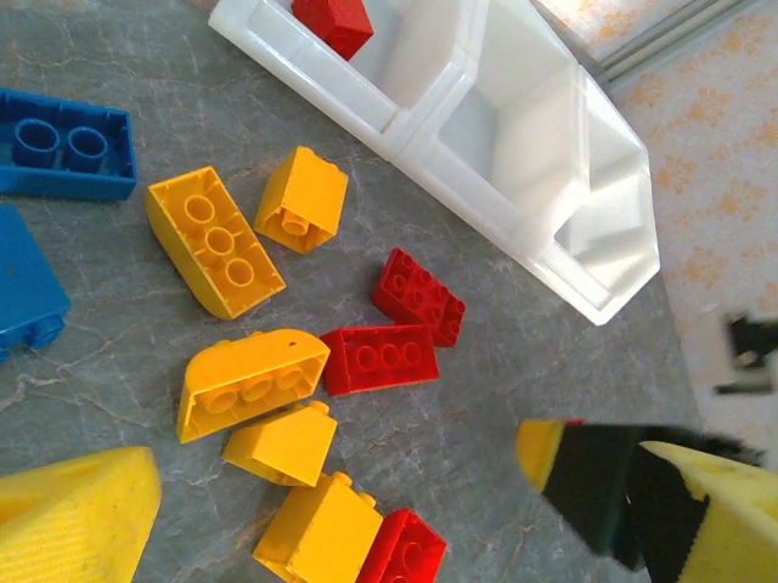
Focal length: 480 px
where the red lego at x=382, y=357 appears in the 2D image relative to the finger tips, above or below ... Above.
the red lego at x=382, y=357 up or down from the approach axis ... Down.
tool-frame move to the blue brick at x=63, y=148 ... Left: 127 millimetres, up: 42 millimetres and forward: 118 millimetres.
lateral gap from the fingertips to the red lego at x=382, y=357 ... Left: 4 millimetres.
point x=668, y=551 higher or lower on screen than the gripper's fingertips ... Lower.
